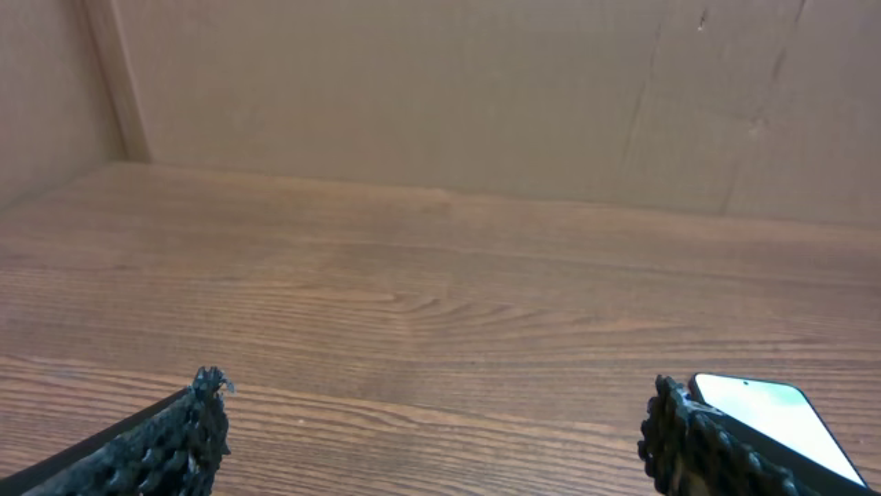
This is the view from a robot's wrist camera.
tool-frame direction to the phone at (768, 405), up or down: down
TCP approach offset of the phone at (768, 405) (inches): 6
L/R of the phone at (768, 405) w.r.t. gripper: right
